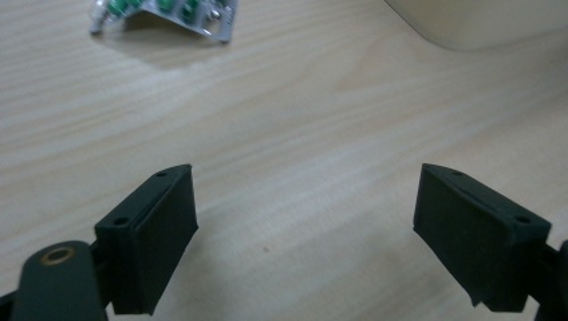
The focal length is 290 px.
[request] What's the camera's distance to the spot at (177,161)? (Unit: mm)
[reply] 124
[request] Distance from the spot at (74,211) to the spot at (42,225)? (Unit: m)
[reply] 0.01
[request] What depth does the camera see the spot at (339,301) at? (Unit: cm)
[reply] 10
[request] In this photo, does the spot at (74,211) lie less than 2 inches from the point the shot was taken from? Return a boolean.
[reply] False
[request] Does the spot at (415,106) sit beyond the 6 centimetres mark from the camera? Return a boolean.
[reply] True
